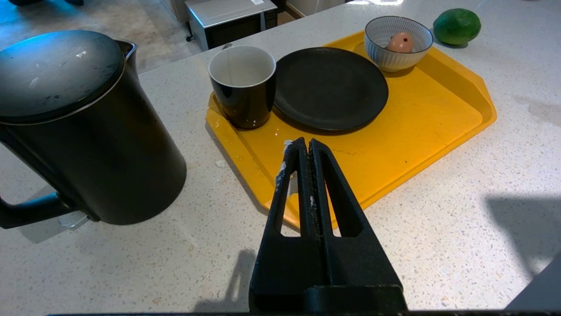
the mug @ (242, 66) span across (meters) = 0.083
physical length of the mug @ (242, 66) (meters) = 0.117
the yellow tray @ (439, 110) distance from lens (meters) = 0.474
